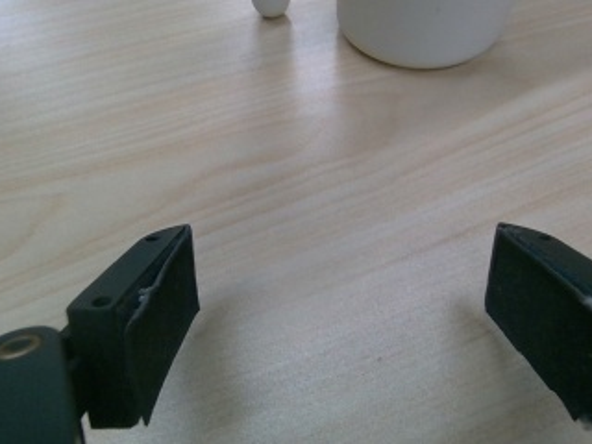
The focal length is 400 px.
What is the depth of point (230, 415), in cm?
9.8
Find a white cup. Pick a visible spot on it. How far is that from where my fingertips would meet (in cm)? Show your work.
Where the fingertips would meet: at (337, 248), depth ≈ 11.4 cm
White cup: at (413, 32), depth ≈ 14.5 cm
Ahead = object depth − fingertip depth = 14.5 − 11.4 = 3.1 cm
Right of the fingertips ≈ 3.0 cm
Down from the fingertips ≈ -7.7 cm
Total distance = √(ahead² + right² + down²) = √(3.1² + 3.0² + (-7.7)²) = 8.8 cm
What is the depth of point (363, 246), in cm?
12.1
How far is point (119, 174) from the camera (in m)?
0.139
